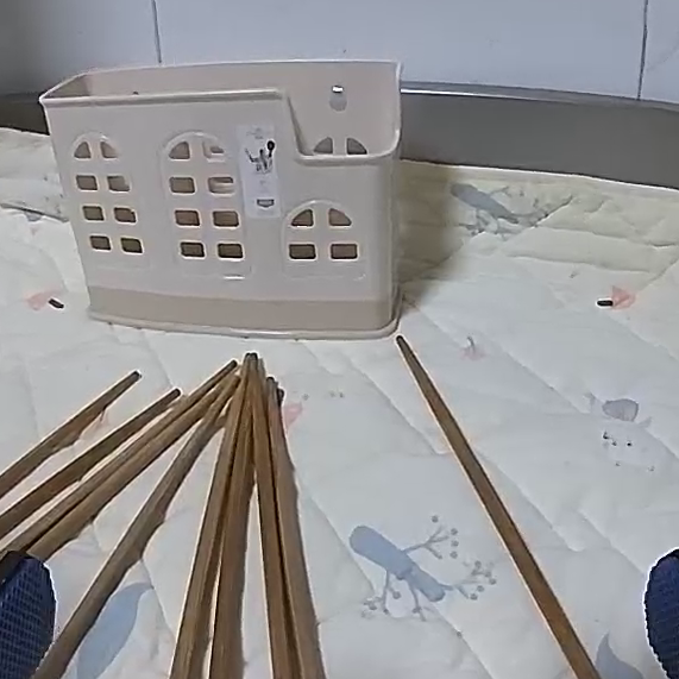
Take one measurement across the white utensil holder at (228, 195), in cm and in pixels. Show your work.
Real size ≈ 15.5 cm
Opposite edges: (220, 64), (220, 332)
Apparent size = 332 - 64 = 268 px
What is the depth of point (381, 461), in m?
0.325
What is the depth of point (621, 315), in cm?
41.9
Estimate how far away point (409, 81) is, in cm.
45.7
